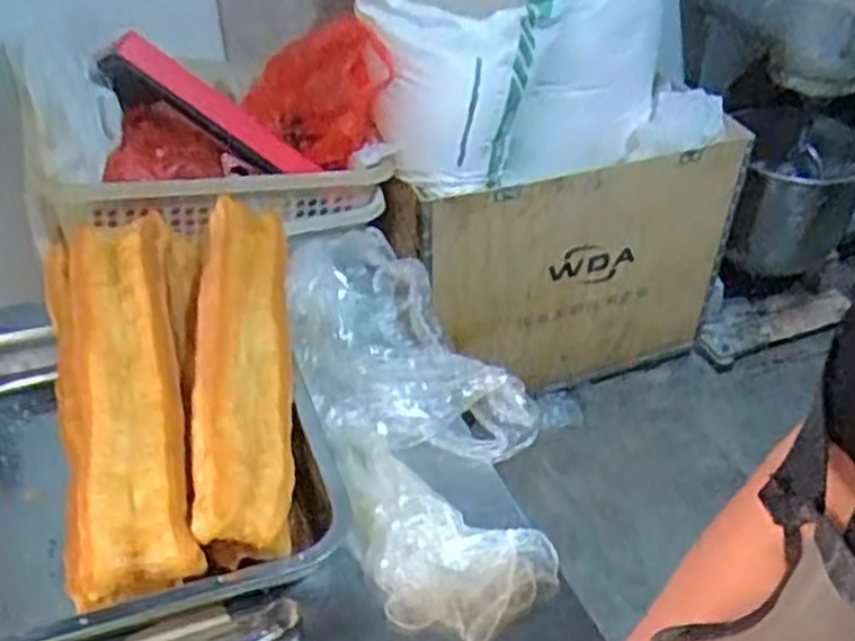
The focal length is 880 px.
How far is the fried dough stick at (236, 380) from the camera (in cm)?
59.2
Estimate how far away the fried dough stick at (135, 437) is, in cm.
57.0
